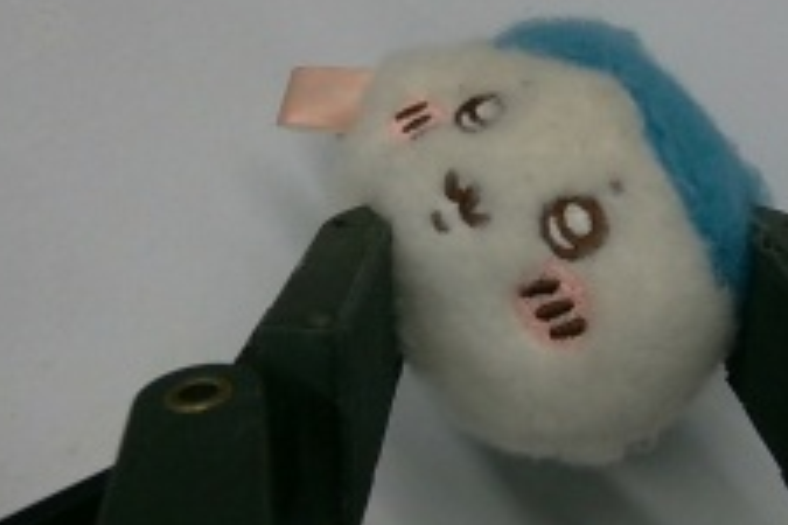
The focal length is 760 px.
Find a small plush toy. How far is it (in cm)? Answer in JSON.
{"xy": [565, 190], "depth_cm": 7.4}
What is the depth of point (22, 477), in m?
0.123
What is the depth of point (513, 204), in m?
0.075
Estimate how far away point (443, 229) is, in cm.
7.7
